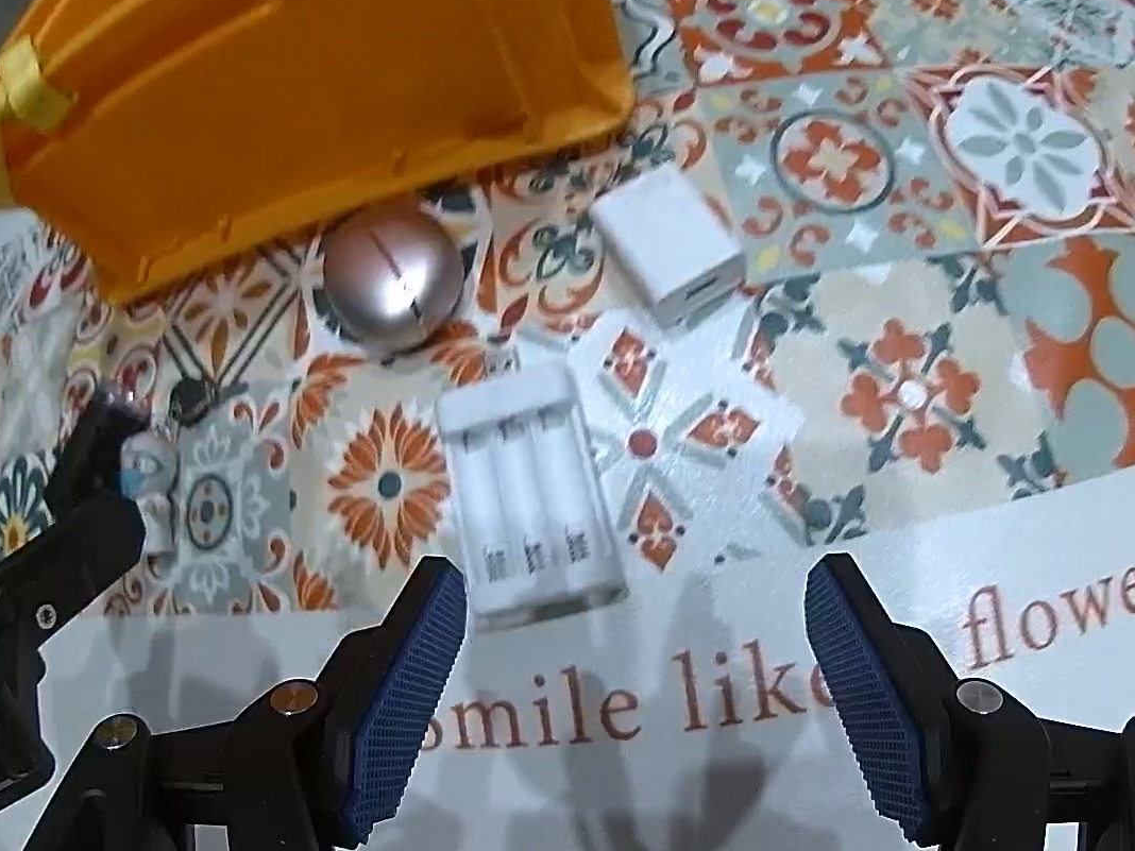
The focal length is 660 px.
From the middle of the image, which direction, right or left, should a sideways sweep go so that it meets the grey mouse on its way to the border? left
If the white charger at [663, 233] started tipping sideways toward the grey mouse, which side of the white charger, right or left as the camera sees it, would need a brace? left
